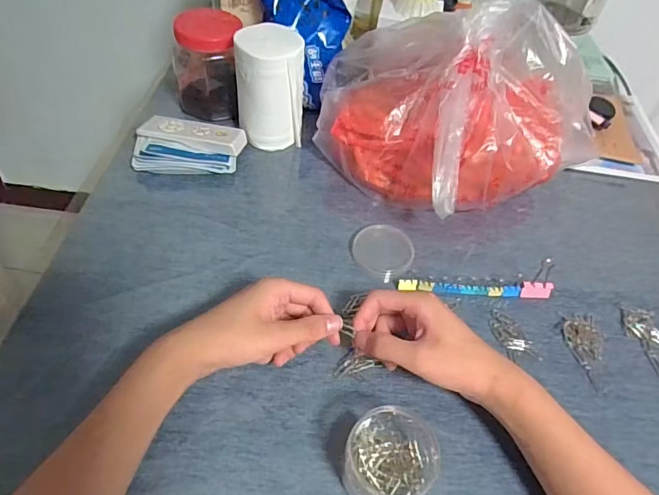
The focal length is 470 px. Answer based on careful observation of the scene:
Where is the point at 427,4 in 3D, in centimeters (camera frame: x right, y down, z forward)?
(13.3, -33.1, 63.9)

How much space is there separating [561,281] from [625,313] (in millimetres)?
70

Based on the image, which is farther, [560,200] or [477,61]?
[560,200]

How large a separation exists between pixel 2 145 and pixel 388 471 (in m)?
1.580

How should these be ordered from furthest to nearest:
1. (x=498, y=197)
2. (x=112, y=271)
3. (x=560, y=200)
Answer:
1. (x=560, y=200)
2. (x=498, y=197)
3. (x=112, y=271)

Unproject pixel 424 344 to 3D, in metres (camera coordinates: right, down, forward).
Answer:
(0.078, 0.080, 0.387)

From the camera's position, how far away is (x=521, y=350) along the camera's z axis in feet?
1.537

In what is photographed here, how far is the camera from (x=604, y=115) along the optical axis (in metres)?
0.706

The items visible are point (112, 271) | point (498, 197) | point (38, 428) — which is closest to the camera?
point (38, 428)

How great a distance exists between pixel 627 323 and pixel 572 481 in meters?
0.227

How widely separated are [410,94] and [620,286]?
32.8cm

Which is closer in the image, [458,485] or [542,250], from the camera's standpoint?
[458,485]

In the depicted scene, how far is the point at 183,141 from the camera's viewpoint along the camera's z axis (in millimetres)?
590

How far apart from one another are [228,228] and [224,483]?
0.269m

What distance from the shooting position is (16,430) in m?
0.379

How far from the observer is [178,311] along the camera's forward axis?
46.5 centimetres

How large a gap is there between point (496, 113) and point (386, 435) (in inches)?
13.92

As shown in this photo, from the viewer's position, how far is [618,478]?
0.332 metres

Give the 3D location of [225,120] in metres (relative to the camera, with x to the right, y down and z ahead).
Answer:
(-0.156, -0.190, 0.701)

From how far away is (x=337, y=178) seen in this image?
614mm

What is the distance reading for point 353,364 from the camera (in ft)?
1.441

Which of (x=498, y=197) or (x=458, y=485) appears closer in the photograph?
(x=458, y=485)

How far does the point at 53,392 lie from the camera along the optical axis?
399mm
